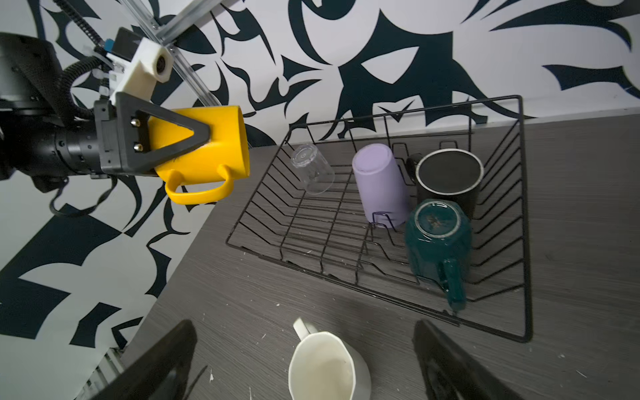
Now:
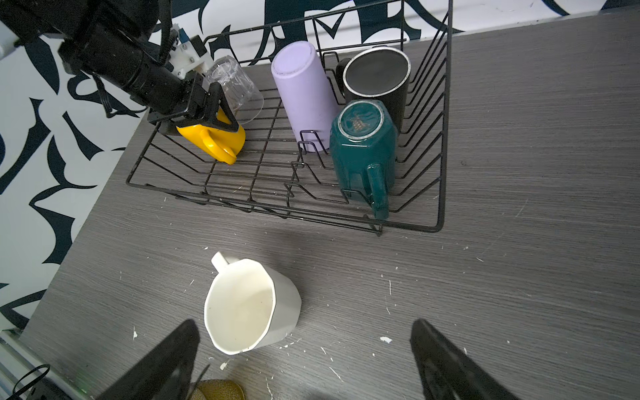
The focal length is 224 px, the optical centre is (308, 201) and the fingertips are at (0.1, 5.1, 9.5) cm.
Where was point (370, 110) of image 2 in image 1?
[447, 212]
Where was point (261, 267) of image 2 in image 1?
[340, 343]
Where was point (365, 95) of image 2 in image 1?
[439, 193]
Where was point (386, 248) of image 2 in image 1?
[462, 339]
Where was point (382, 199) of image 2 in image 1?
[458, 293]
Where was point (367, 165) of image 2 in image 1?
[443, 259]
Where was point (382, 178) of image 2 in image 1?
[459, 274]
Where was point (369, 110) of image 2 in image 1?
[446, 212]
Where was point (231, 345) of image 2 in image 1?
out of view
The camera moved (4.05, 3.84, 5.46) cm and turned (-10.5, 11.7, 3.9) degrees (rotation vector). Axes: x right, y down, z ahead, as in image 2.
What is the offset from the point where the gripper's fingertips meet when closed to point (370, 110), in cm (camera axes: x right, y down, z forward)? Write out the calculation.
Same point in image 1: (447, 212)
Lens distortion: small, but non-square pixels can throw off triangulation
Estimated depth ~ 23.0 cm
Right of the camera ~ 6.4 cm
Down from the camera ~ -8.8 cm
From the fingertips = (right, down, depth) - fingertips = (6.4, -8.8, 23.0) - (0.1, 5.1, 9.5) = (6.3, -13.9, 13.5) cm
Between the fingers? no
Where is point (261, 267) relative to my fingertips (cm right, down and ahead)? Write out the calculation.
Same point in image 1: (340, 343)
Lens distortion: small
Without the rotation = (340, 343) rotated by (10.5, -11.7, -3.9) degrees = (300, 289)
Shift in x = 300 - 261 = 39 px
Pixels from centre = 300 - 308 = -8 px
Depth = (focal length * move right - pixels from centre * move ahead) / shift = (224 * 4.05 - (-8) * 5.46) / 39 = (907.2 - (-43.68)) / 39 = 950.88 / 39 = 24.4 cm
Right of the camera ~ -5.1 cm
Down from the camera ~ 6.7 cm
From the fingertips = (right, down, depth) - fingertips = (-5.1, 6.7, 24.4) - (0.1, 5.1, 9.5) = (-5.2, 1.6, 14.9) cm
Between the fingers? no
